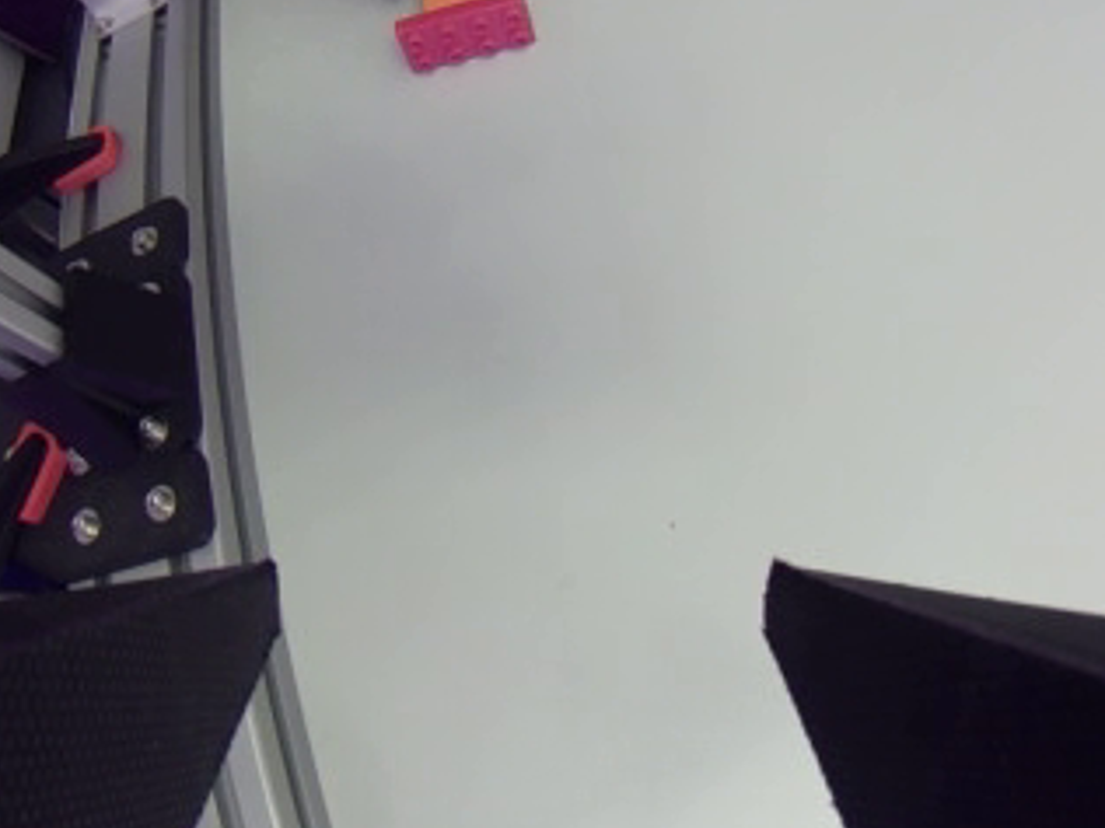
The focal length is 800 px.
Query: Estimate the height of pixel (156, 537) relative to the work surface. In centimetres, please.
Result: 4.7
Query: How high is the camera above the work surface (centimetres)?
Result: 28.7
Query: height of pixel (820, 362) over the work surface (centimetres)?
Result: 0.0
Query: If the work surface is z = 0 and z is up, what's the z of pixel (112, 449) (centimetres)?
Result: 5.6
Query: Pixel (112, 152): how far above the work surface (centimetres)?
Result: 4.5
